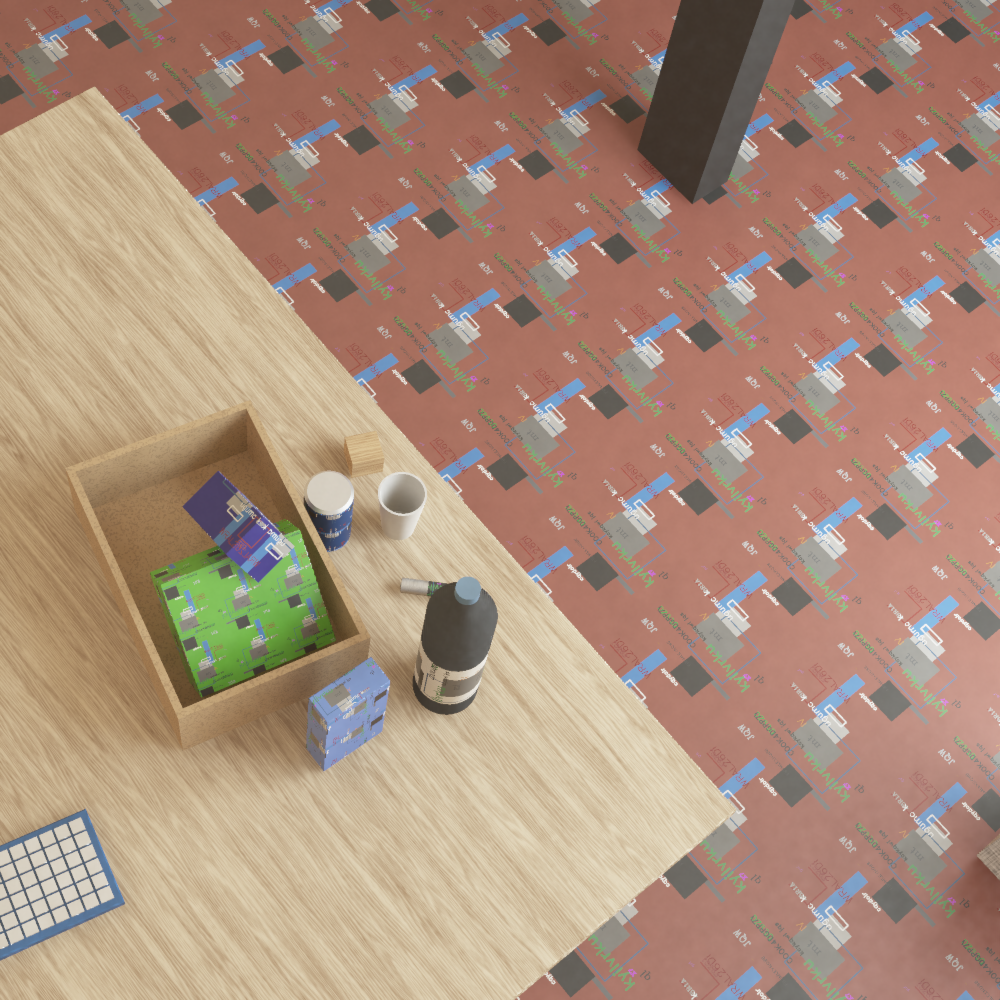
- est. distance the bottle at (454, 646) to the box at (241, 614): 1.0 feet
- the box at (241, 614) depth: 7.2 feet
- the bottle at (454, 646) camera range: 6.8 feet
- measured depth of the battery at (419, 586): 7.7 feet
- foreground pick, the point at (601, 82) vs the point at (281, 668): the point at (281, 668)
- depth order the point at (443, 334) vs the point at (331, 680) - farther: the point at (443, 334)
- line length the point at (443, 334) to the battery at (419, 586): 3.4 feet
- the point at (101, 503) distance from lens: 7.7 feet
